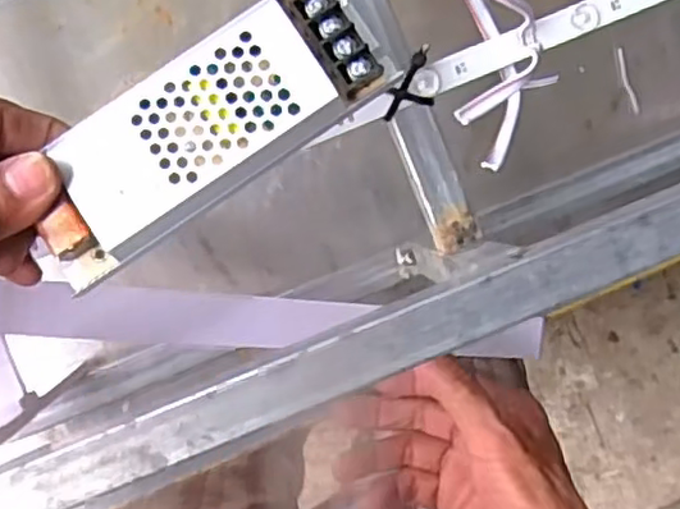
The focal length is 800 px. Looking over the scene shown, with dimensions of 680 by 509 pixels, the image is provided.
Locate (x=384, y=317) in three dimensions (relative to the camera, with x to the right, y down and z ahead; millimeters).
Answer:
(15, 21, 272)

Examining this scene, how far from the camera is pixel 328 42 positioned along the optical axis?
290mm

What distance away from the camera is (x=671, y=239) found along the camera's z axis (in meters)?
0.274

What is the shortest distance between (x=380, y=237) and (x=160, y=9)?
7.32 inches

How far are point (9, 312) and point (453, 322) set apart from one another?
8.06 inches

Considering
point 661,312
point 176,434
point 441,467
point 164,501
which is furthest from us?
point 661,312

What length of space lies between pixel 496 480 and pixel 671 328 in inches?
38.32

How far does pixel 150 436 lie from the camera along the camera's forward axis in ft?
0.880

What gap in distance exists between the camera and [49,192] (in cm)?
28.0

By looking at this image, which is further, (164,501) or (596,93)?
(164,501)

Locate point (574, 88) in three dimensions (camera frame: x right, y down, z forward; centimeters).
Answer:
(13.9, -9.9, 47.3)

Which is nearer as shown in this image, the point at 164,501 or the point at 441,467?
the point at 441,467

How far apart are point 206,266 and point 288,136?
0.195 metres

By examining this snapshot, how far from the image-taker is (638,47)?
1.555ft

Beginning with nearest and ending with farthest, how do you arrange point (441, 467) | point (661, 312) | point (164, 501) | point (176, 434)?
point (176, 434) → point (441, 467) → point (164, 501) → point (661, 312)

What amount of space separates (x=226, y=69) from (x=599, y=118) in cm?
27.3

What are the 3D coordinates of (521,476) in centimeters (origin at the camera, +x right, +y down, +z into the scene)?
(8.4, 10.2, 38.0)

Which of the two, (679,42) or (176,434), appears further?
(679,42)

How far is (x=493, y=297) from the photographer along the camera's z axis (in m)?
0.274

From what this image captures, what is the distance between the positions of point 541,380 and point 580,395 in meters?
0.071

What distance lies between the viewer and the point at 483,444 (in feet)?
1.273

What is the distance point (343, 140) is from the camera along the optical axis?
1.532ft

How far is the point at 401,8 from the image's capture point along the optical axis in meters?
0.461
